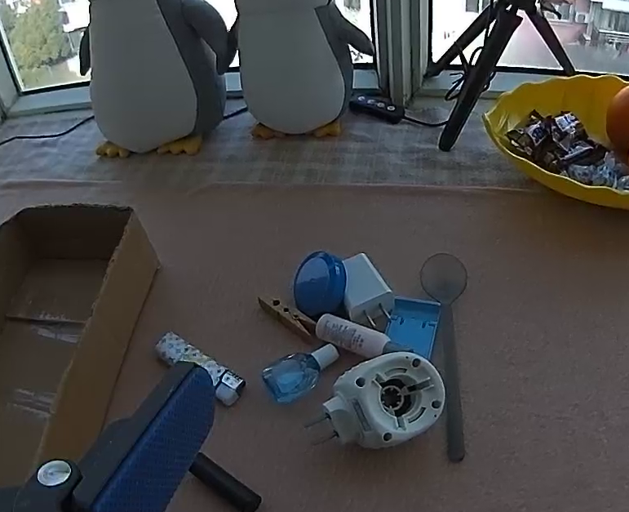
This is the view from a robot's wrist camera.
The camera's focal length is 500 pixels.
How far from the camera would you say pixel <569, 55> is?
0.530 m
Find the depth of pixel <258, 15>.
0.471 m
Please tell me the depth of pixel <295, 435> as seen from the camera.
0.323 m
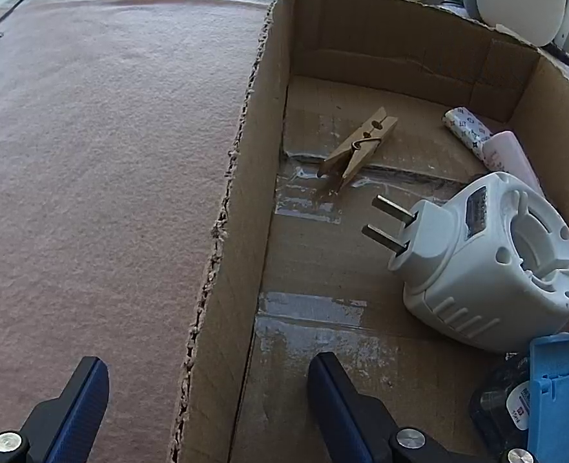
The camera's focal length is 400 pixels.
How far from the camera would you say pixel <249, 204> is?
0.115 m
Find the depth of pixel <98, 107>.
0.206 m
Please tell me the depth of pixel <489, 149> as seen from the camera.
0.177 m
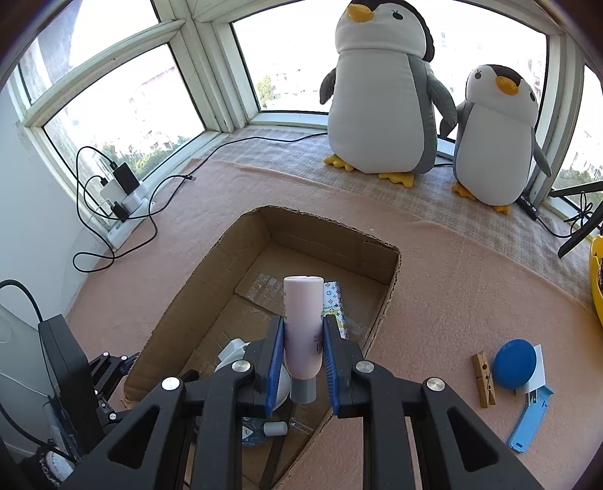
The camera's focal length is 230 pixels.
How far from the camera would you say pixel <469, 249> is?
0.233 m
Find the depth of pixel <401, 171>.
0.307 m
Please tell me the depth of pixel <361, 423> as seen from the camera.
0.165 m
